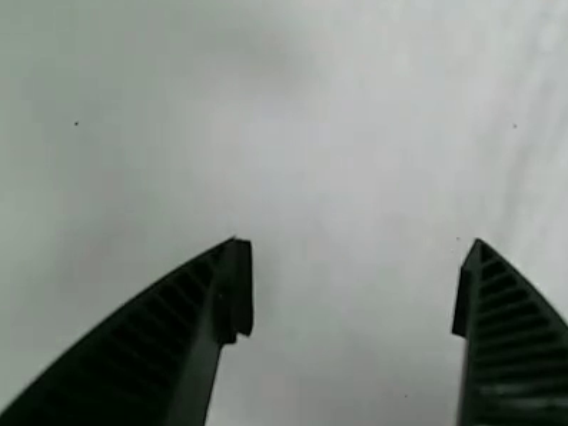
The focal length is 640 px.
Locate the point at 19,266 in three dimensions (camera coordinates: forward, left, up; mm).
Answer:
(218, 88, -18)

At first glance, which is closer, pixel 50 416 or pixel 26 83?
pixel 50 416

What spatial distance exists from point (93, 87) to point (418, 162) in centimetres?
10.1

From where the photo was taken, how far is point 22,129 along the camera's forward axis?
20.5cm

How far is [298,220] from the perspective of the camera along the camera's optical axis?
197 millimetres

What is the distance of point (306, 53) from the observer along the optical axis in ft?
0.60

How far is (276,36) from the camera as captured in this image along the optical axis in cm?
18.3

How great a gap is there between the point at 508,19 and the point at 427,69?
0.03 m

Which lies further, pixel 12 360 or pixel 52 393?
pixel 12 360

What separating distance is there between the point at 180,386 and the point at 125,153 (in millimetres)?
119

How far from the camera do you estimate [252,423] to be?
8.58 inches

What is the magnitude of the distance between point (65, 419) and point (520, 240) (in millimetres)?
140

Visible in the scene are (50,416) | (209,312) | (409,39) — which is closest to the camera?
(50,416)

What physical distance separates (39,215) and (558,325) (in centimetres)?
16.5

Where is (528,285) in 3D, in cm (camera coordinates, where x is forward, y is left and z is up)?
(11.4, -4.2, -1.2)

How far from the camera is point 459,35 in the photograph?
17.4cm

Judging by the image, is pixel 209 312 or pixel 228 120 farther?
pixel 228 120

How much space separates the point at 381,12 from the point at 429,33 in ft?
0.05

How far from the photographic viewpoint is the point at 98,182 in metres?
0.20

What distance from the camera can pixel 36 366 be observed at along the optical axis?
0.744 feet

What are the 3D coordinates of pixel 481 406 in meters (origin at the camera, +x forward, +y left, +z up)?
(0.087, -0.026, -0.025)

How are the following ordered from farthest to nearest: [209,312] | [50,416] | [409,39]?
[409,39], [209,312], [50,416]

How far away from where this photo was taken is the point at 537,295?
11.1 cm
